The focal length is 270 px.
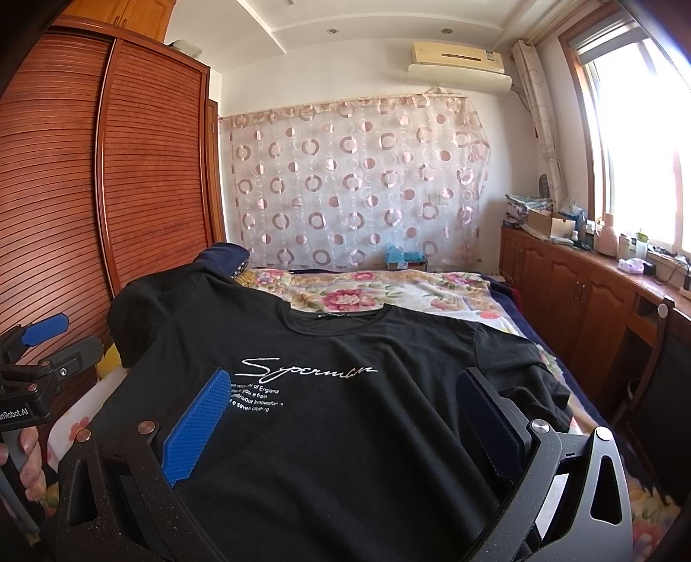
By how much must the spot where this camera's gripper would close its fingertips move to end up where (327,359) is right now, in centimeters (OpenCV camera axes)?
(-2.4, 5.3, 22.9)

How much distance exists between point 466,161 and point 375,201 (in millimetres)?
834

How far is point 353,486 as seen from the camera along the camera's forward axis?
0.585ft

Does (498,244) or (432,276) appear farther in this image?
(498,244)

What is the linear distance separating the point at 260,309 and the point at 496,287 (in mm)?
1202

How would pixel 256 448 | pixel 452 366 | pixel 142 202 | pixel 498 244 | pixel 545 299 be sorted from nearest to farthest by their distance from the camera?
pixel 256 448, pixel 452 366, pixel 142 202, pixel 545 299, pixel 498 244

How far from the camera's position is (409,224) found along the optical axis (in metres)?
2.059

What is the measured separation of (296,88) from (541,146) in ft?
6.840

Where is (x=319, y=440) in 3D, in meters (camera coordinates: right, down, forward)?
(-0.024, 0.141, 0.231)

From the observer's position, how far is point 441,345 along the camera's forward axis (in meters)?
0.372

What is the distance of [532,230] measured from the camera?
4.829 ft

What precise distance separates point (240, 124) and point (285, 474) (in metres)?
2.563

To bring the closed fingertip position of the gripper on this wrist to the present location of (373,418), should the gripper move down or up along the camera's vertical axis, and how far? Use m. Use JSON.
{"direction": "down", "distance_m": 0.090}

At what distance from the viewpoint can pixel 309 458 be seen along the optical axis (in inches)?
8.26

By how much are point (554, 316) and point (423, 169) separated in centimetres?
143.7

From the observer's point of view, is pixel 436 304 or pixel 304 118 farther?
pixel 304 118

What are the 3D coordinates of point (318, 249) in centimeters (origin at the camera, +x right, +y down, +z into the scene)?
(-22.2, -38.2, 224.0)

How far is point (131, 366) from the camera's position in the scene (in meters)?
0.339

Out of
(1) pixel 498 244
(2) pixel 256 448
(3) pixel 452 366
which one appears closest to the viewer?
(2) pixel 256 448

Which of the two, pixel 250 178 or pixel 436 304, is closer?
pixel 436 304

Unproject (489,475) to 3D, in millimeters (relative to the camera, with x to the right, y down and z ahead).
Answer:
(124, 154, 164)

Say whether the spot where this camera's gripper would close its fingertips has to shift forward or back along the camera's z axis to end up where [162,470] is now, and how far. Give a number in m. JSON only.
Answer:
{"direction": "back", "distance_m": 0.083}

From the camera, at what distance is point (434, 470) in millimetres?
178

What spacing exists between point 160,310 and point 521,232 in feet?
6.827

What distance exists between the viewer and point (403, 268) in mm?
1939

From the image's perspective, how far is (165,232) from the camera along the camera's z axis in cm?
99.2

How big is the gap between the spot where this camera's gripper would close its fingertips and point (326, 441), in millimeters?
146
